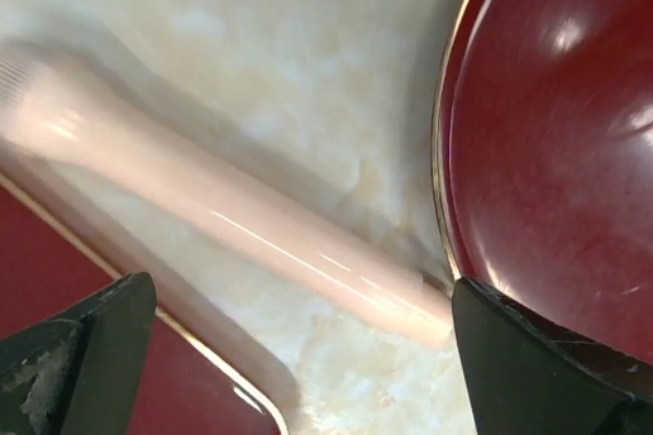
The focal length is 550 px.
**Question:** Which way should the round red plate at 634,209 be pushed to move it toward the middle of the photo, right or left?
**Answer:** left

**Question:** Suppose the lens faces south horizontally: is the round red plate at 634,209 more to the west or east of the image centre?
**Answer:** west

